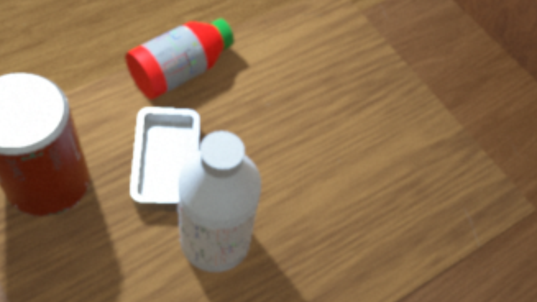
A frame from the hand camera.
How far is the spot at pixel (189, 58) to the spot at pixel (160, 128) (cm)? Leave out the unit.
7.4

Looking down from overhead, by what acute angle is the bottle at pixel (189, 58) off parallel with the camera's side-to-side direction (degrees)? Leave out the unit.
39

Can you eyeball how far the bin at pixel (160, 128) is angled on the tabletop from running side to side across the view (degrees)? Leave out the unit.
89

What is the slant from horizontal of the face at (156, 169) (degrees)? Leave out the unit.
0

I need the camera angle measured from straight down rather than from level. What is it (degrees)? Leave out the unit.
34

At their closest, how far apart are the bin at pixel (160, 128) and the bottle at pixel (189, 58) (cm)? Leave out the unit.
1.4

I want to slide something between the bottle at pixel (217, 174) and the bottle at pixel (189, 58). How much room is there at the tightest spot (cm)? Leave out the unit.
12.3

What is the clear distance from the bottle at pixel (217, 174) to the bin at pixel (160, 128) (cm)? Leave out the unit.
0.5

